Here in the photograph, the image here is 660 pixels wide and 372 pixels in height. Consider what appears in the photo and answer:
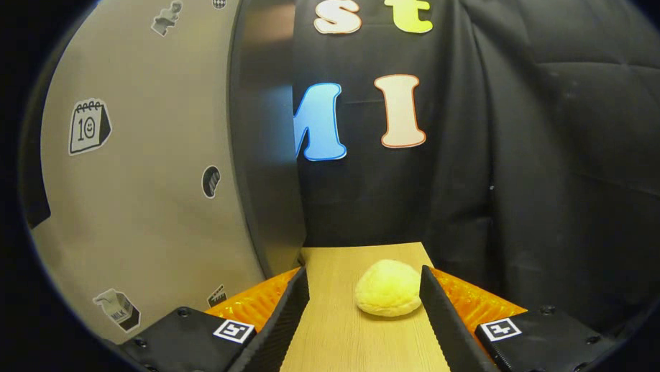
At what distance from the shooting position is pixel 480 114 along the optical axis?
64.0 centimetres

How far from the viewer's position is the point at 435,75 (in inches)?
27.00

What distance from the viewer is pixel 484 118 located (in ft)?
2.084

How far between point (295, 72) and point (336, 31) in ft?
0.831

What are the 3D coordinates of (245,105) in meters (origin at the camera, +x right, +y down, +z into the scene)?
(-0.135, -0.138, 0.319)

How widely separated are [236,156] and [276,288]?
251 millimetres

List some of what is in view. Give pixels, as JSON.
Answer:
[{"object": "open cabinet door", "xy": [139, 128]}]

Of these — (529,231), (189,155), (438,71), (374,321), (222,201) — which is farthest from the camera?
(438,71)

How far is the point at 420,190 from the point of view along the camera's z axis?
77.8cm

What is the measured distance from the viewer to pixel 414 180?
77.2 centimetres

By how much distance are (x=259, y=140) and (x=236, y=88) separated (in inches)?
4.69

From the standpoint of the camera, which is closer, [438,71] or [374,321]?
[374,321]

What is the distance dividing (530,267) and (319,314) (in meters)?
0.697

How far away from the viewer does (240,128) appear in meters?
0.310

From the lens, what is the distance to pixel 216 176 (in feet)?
0.896

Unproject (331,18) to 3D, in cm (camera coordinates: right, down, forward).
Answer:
(-2.7, -74.2, 67.8)

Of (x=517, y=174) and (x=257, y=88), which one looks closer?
(x=257, y=88)

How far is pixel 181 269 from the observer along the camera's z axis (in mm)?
189
